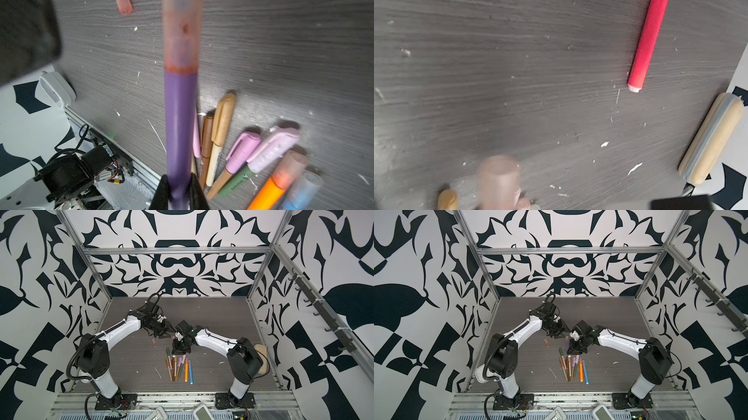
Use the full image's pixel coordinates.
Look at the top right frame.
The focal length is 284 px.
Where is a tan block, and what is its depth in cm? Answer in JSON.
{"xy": [709, 139], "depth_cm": 53.2}
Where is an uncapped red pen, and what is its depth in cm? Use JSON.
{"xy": [648, 30], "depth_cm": 27.9}
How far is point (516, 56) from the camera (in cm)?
19.9
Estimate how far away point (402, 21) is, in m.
0.143
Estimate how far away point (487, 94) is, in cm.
19.6
